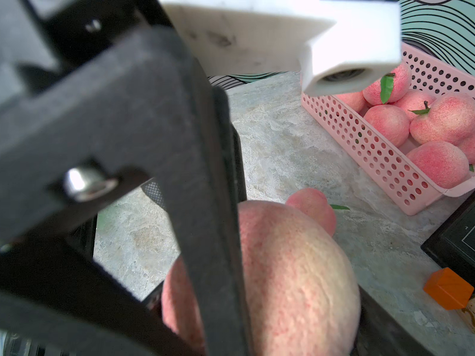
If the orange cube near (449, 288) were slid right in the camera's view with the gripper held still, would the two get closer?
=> No.
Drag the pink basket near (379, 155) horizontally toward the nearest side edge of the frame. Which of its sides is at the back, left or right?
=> Left.
